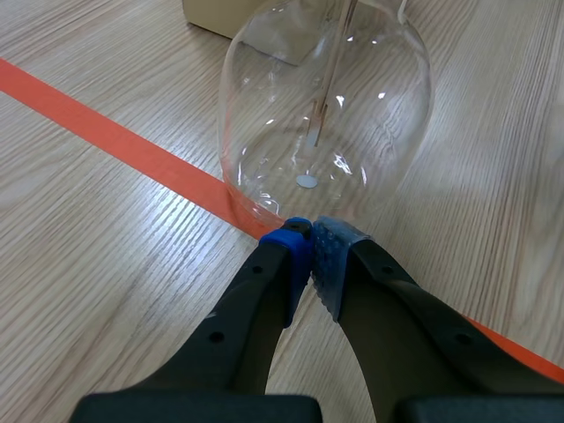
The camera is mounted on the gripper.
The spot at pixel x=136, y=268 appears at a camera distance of 6.5 in.
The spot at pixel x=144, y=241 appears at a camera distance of 6.8 in.
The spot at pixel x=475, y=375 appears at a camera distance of 2.2 in.
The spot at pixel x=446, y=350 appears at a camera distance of 2.5 in.
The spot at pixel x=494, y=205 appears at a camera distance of 8.1 in.
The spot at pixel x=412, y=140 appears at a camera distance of 8.9 in.
